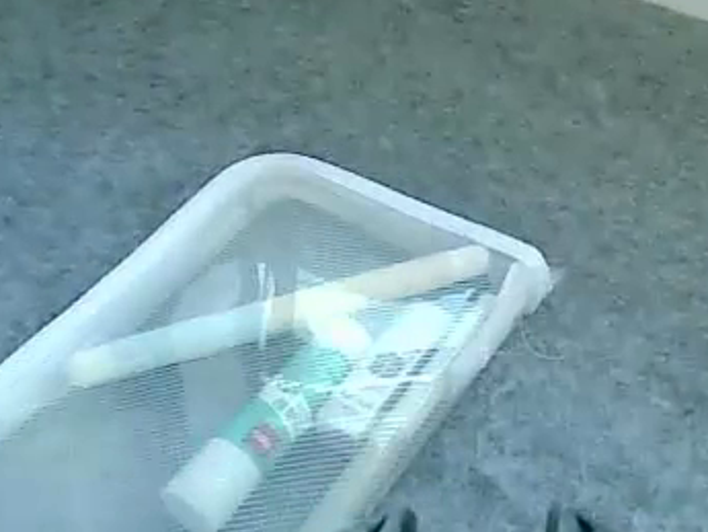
Prompt: depth from camera for the spot at pixel [522, 407]
Tell me briefly.
Response: The depth of the spot at pixel [522, 407] is 0.298 meters.

Prompt: I want the one farther from the camera, the spot at pixel [493, 422] or the spot at pixel [191, 130]. Answer in a sentence.
Response: Between the spot at pixel [493, 422] and the spot at pixel [191, 130], the greater distance from the camera belongs to the spot at pixel [191, 130].

Prompt: Roughly how much farther back than the spot at pixel [255, 231] is the spot at pixel [653, 103]? Answer in a sentence.
Response: With the spot at pixel [255, 231] set to zero depth, the spot at pixel [653, 103] sits at 0.058 meters.

Prompt: Quick check: how far is the spot at pixel [431, 103] from the spot at pixel [493, 422]? Answer in a sentence.
Response: A string stretched from the spot at pixel [431, 103] to the spot at pixel [493, 422] would measure 0.173 meters.

